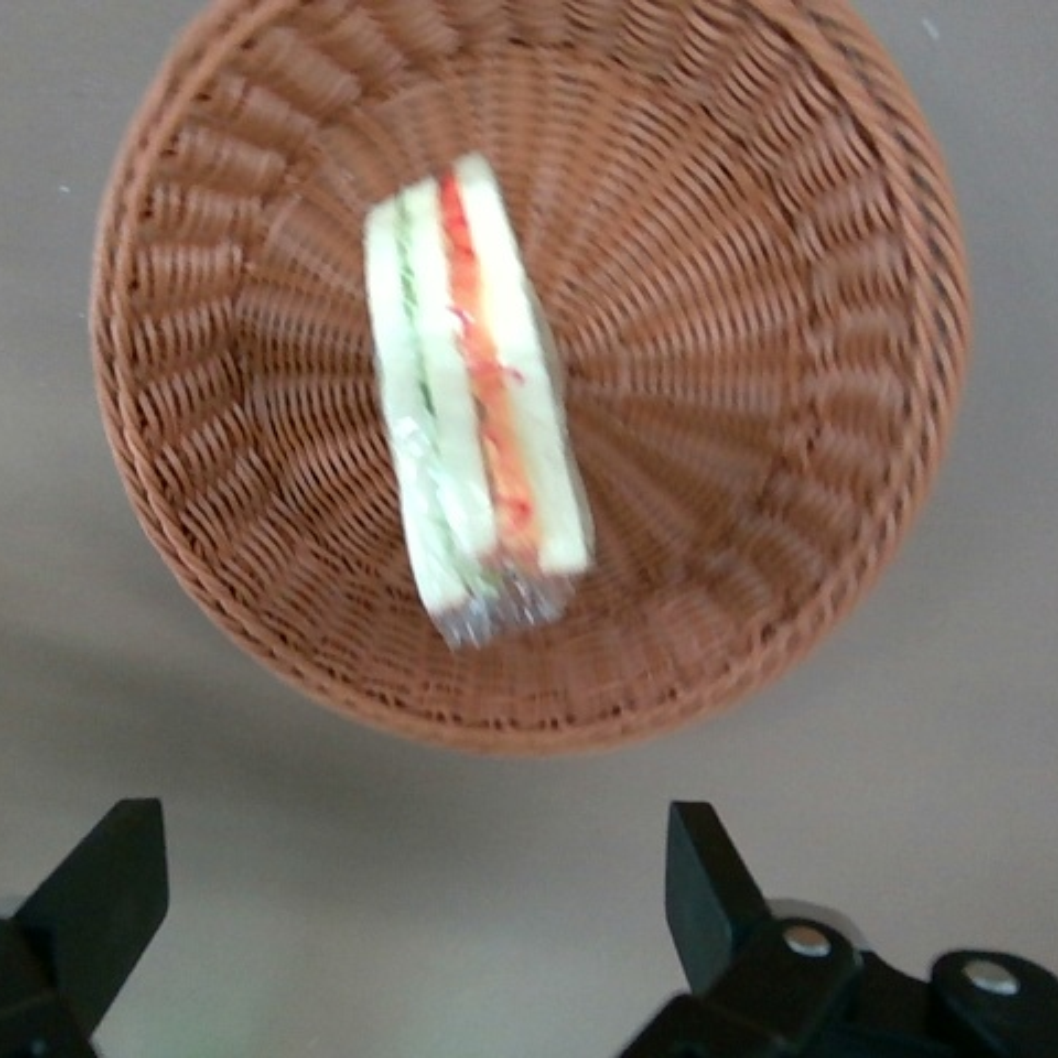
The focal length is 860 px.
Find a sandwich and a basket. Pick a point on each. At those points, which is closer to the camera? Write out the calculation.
Sandwich: at (477, 408), depth ≈ 25.0 cm
Basket: at (834, 441), depth ≈ 31.1 cm
Compare the depths: 25.0 < 31.1
Closer to the camera: sandwich
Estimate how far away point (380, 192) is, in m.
0.315
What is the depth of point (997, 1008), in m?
0.090
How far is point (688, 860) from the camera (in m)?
0.130
